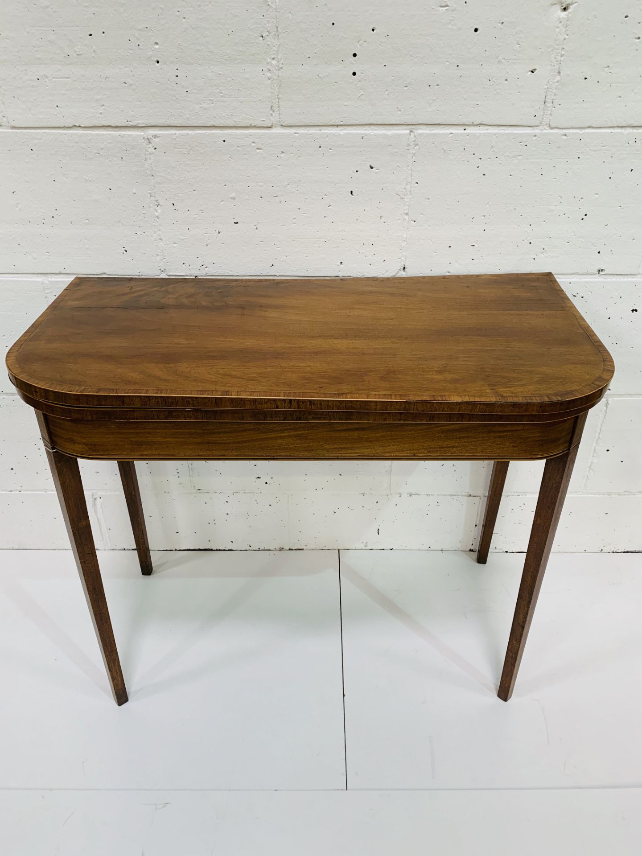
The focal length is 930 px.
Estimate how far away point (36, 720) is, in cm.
172.4
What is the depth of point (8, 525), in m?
2.11
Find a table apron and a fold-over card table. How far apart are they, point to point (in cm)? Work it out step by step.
Table apron: at (310, 440), depth ≈ 142.5 cm
Fold-over card table: at (310, 388), depth ≈ 136.6 cm
Gap in the image plane ≈ 7.7 cm
Depth gap = 142.5 - 136.6 = 5.9 cm
Straight-line distance = sqrt(gap in the image plane^2 + depth gap^2) = sqrt(7.7^2 + 5.9^2) = 9.7 cm
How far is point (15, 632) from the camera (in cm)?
191.2
